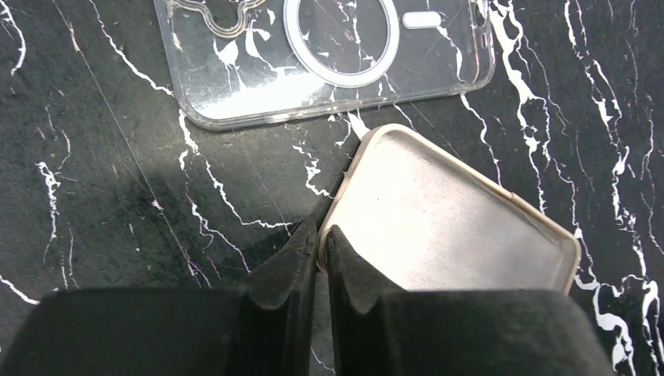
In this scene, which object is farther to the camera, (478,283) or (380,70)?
(478,283)

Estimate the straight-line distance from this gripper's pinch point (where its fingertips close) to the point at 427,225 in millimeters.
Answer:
57

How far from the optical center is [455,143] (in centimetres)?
17.6

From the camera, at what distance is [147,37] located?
0.414 ft

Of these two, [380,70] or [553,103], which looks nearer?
[380,70]

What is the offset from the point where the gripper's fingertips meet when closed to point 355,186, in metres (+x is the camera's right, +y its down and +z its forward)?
(0.016, -0.020, 0.006)

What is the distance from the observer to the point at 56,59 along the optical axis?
0.383 feet

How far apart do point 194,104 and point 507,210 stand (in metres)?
0.166

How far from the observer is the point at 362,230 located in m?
0.159

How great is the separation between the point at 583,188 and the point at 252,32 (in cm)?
21.5

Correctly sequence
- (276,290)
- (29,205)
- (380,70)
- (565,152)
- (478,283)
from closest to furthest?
(276,290) < (29,205) < (380,70) < (478,283) < (565,152)

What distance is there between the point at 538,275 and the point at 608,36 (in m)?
0.158

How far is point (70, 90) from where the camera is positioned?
11.9 cm

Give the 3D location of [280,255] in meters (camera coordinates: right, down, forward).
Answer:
(-0.014, 0.020, 0.104)

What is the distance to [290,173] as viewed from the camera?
0.482 ft

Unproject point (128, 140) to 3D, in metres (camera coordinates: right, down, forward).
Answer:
(-0.074, -0.019, 0.125)

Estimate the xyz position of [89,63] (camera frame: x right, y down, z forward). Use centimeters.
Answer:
(-8.5, -4.6, 12.0)

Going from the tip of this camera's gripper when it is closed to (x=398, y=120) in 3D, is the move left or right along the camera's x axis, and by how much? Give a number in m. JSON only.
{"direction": "right", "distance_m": 0.038}

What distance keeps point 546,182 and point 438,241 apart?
3.30 inches

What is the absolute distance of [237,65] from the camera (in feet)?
0.447

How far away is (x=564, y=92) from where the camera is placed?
201 mm

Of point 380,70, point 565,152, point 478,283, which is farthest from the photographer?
point 565,152

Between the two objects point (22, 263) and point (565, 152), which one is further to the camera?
point (565, 152)

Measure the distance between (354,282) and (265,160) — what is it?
0.077 meters

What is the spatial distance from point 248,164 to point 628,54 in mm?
255

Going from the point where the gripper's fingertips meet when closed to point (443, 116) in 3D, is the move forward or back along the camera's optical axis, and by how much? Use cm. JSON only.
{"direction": "forward", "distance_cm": 2.3}

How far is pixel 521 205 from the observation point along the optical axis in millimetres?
184
